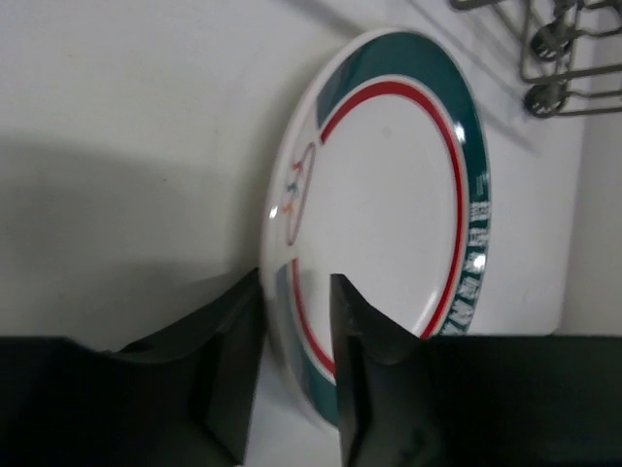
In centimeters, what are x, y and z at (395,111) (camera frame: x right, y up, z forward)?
(4.2, 6.3, 19.1)

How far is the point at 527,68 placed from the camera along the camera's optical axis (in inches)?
13.92

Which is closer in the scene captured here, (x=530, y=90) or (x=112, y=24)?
(x=112, y=24)

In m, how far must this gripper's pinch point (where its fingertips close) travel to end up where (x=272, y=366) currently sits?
0.039

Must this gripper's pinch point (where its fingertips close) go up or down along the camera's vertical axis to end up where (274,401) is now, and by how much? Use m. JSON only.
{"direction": "down", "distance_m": 0.053}

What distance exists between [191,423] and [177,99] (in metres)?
0.095

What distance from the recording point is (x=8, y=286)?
92 mm

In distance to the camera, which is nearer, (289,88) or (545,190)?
(289,88)

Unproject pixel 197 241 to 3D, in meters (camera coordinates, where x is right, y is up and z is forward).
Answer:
(-0.038, -0.002, 0.128)

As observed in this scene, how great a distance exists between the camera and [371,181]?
186 mm

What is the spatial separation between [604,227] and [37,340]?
2.572ft

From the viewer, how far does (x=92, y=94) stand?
0.101m

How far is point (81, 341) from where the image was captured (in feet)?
0.344

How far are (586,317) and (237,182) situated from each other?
2.361ft

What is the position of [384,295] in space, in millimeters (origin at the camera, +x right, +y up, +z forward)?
(39, -31, 204)

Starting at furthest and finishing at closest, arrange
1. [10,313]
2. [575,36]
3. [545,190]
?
[545,190], [575,36], [10,313]

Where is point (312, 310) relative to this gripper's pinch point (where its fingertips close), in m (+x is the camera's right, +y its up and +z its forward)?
(0.007, -0.015, 0.013)

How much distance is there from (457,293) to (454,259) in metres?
0.023

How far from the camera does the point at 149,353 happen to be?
0.069m

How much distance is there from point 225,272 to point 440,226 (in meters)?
0.152

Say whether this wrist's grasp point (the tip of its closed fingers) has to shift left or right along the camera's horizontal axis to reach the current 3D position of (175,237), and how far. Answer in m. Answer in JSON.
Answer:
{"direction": "left", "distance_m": 0.037}

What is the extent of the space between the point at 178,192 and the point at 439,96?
0.519 ft

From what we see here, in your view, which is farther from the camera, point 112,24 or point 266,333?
point 266,333

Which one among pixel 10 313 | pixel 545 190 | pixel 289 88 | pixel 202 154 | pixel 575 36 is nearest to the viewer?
pixel 10 313

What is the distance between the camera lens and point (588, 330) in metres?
0.636

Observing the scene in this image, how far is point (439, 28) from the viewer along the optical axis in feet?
0.767

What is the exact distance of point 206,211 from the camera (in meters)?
0.129
